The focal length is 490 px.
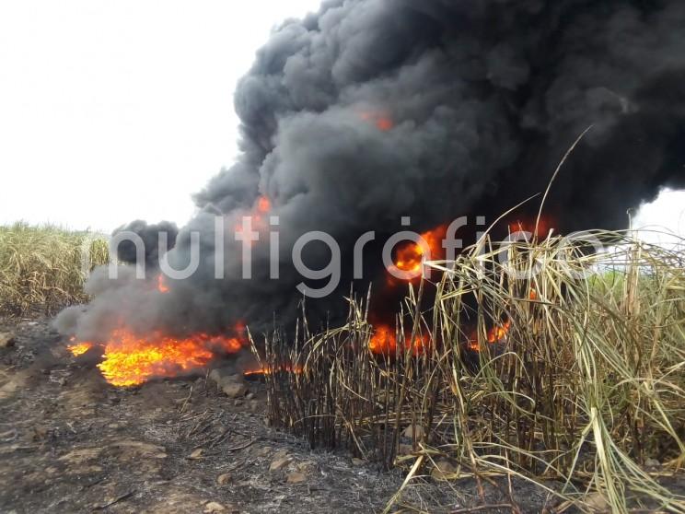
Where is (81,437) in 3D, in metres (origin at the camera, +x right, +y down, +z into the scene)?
(-1.94, 1.34, 3.61)

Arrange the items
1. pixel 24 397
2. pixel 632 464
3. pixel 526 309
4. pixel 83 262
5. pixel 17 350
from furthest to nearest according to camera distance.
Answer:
pixel 83 262 → pixel 17 350 → pixel 24 397 → pixel 526 309 → pixel 632 464

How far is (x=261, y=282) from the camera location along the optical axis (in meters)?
5.82

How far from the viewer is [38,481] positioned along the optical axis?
2914 mm

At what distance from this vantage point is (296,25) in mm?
7934

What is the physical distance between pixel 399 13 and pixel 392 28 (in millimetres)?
184

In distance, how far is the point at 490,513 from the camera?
88.6 inches

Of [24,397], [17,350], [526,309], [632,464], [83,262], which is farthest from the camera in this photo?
[83,262]

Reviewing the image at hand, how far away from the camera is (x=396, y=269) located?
600 cm

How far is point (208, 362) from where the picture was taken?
5.63 meters

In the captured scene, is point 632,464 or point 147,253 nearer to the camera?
point 632,464

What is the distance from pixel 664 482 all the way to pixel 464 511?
3.31ft

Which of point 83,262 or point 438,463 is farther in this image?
point 83,262

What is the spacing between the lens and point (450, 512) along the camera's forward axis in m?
2.16

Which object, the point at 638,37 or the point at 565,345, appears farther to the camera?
the point at 638,37

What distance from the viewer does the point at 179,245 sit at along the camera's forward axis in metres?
6.45

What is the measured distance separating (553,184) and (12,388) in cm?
689

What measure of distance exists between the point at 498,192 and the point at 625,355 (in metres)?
4.57

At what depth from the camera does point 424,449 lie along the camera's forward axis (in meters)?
2.30

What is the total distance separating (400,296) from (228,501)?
3.83 m

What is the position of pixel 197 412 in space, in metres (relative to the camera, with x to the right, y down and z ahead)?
(-1.28, 1.36, 4.27)

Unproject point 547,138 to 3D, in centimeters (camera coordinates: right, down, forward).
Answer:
(265, -153, 627)

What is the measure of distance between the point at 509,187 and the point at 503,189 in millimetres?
87
